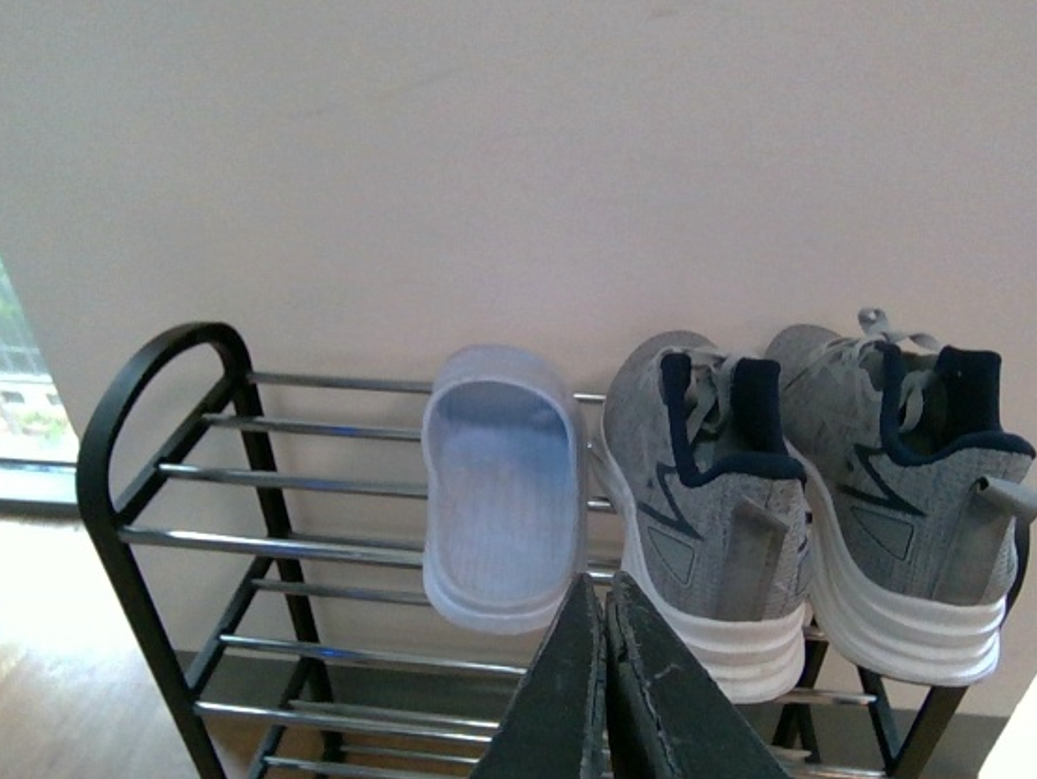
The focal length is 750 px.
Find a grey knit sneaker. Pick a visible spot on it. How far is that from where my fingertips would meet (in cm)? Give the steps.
Where the fingertips would meet: pixel (602, 595), depth ≈ 10.0 cm
Grey knit sneaker: pixel (920, 499), depth ≈ 29.5 cm
Ahead = object depth - fingertip depth = 29.5 - 10.0 = 19.5 cm
Right of the fingertips ≈ 14.2 cm
Down from the fingertips ≈ 0.6 cm
Distance = √(ahead² + right² + down²) = √(19.5² + 14.2² + 0.6²) = 24.1 cm
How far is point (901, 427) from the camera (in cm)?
36.9
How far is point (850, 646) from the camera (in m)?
0.33
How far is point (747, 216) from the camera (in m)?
0.49
